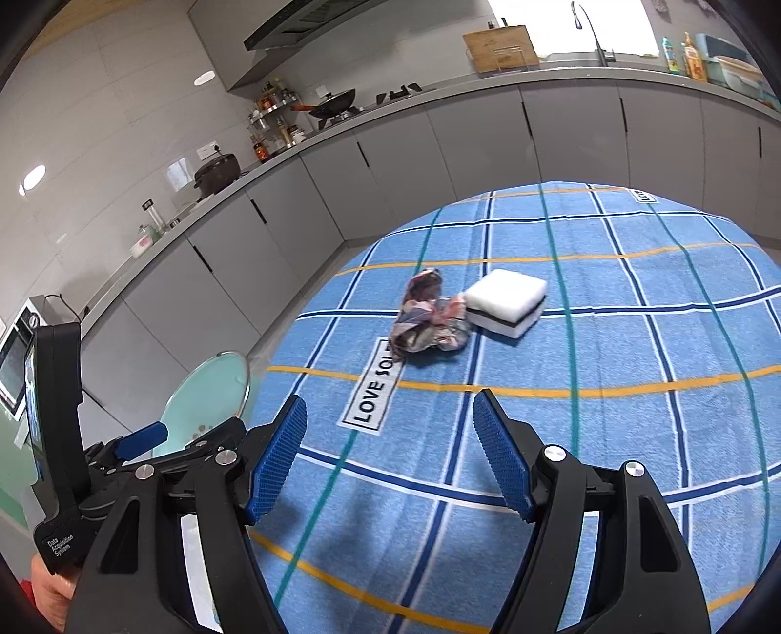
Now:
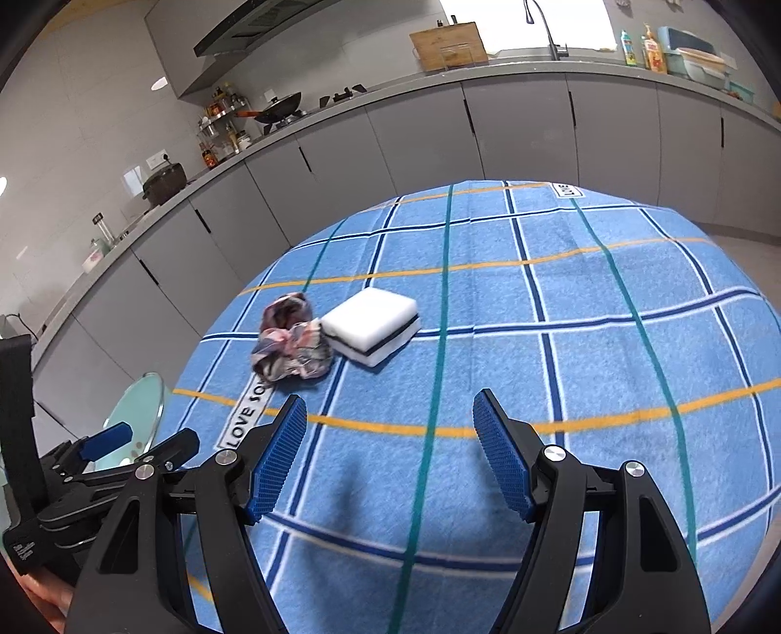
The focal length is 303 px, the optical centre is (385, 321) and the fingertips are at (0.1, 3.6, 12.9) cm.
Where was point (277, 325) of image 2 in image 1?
[413, 298]
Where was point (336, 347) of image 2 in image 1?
[475, 321]
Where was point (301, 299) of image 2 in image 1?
[437, 274]
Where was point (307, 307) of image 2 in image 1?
[439, 284]
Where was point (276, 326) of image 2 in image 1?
[414, 299]
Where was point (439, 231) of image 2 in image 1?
[540, 225]
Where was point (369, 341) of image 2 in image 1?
[517, 314]
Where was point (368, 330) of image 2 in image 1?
[516, 304]
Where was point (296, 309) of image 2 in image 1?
[429, 285]
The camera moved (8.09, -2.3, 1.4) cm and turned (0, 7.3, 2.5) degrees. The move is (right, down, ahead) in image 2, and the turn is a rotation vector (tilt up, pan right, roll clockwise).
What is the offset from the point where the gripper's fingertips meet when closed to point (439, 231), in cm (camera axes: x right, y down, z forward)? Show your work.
In image 1: (540, 225)
Lens distortion: too large to triangulate
Depth: about 32.7 cm
Right of the camera: about 6.1 cm
Down from the camera: about -10.1 cm
From the fingertips = (right, down, depth) - fingertips = (6.1, -10.1, 32.7) - (0.1, 3.6, 12.9) = (6.0, -13.7, 19.8) cm
Would closing now pinch that exact spot? no
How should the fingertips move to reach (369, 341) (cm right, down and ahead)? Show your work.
In image 1: (517, 314)
Lens distortion: too large to triangulate
Depth: about 20.5 cm
Right of the camera = (x - centre x) * depth / focal length = (369 - 385) * 20.5 / 303 = -1.1 cm
Down from the camera = (y - centre y) * depth / focal length = (341 - 321) * 20.5 / 303 = 1.4 cm
From the fingertips = (right, down, depth) - fingertips = (-1.1, 1.4, 20.5) - (0.1, 3.6, 12.9) = (-1.2, -2.2, 7.6) cm
Would closing now pinch that exact spot? no
